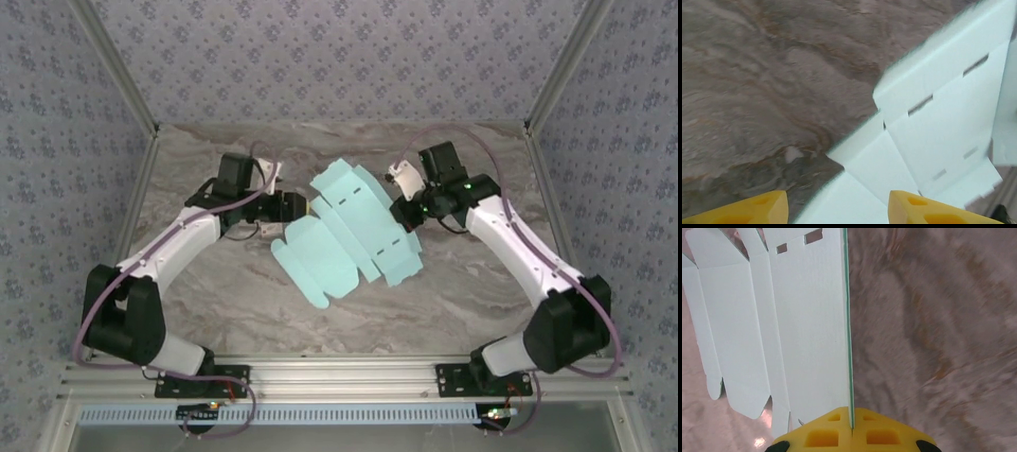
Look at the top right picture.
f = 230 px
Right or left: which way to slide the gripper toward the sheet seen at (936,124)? right
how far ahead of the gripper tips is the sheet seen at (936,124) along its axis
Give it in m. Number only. 0.091
